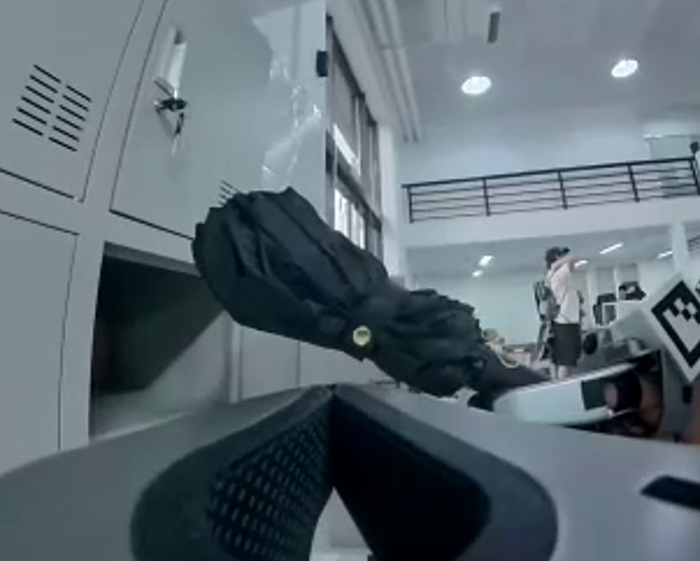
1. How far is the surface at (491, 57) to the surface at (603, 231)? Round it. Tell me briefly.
It's about 3.6 meters.
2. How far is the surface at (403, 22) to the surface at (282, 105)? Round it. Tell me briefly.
It's about 4.6 meters.
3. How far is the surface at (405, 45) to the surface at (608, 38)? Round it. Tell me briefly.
It's about 3.1 meters.
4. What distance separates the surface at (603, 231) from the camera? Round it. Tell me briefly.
5.5 meters, roughly.
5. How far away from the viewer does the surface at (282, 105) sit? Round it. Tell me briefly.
That's 0.8 meters.
